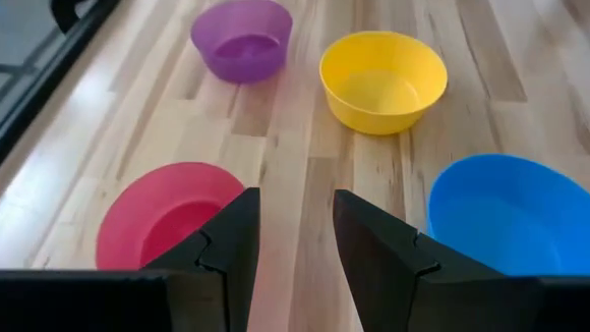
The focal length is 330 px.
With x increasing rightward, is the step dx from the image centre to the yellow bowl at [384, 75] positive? yes
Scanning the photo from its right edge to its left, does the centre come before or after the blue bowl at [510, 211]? after
